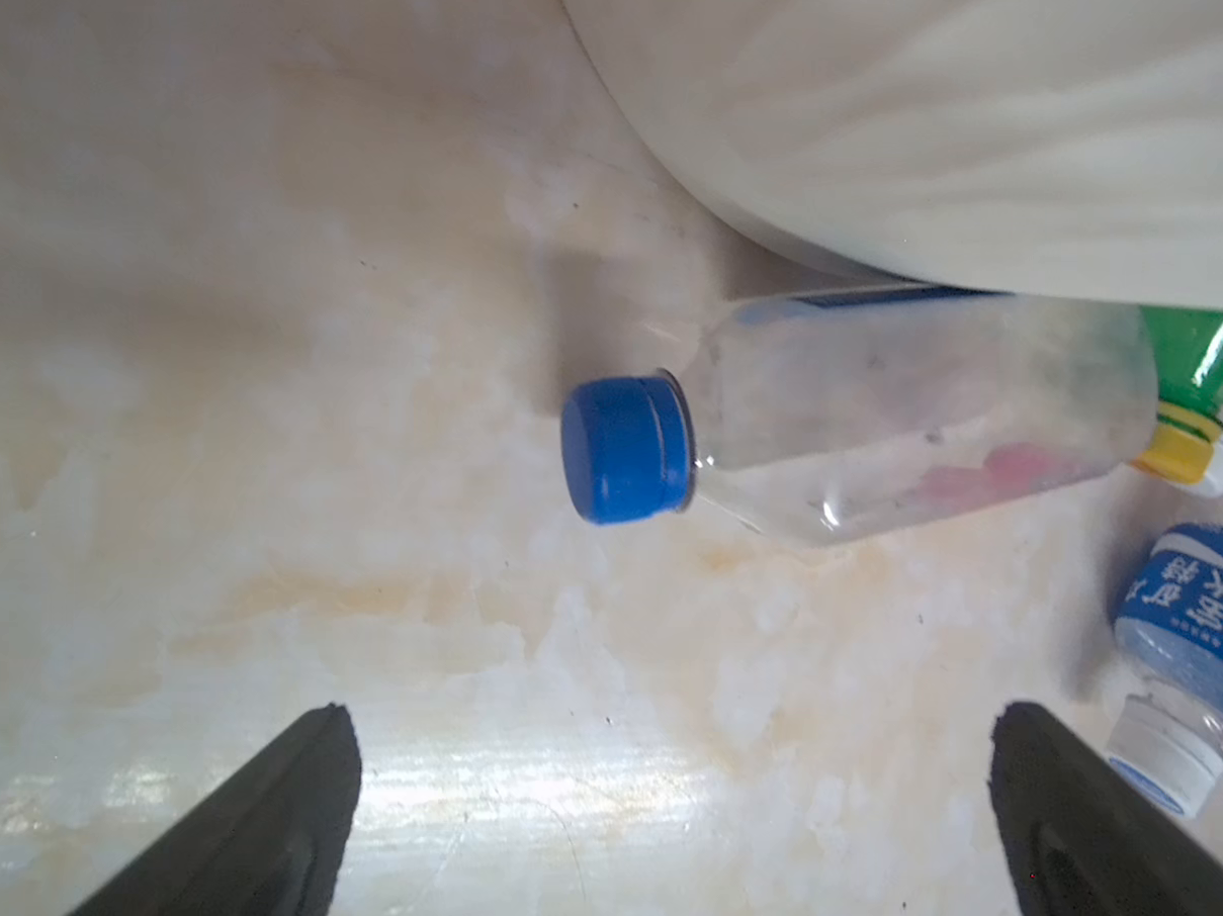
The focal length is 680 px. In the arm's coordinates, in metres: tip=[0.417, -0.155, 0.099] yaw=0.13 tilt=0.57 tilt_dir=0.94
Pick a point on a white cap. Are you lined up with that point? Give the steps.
White cap: pixel (1165, 756)
Going straight down, the gripper lands at: (521, 553)
Gap right in the picture ≈ 0.213 m
Gap up in the picture ≈ -0.085 m
Picture right, in the arm's axes = (cos(yaw), sin(yaw)) = (cos(0.13), sin(0.13)) = (0.992, 0.130)
Picture up, in the arm's axes = (-sin(yaw), cos(yaw)) = (-0.130, 0.992)
Move = gap right * picture right + gap up * picture up = 0.213 * (0.992, 0.130) + (-0.085) * (-0.130, 0.992) = (0.222, -0.057) m
Target = tip + move = (0.417, -0.155) + (0.222, -0.057) = (0.639, -0.212) m
Length of the move = sqrt(0.222^2 + (-0.057)^2) = 0.229 m
Lined up (within 0.02 m)? 0.229 >= 0.02, so no
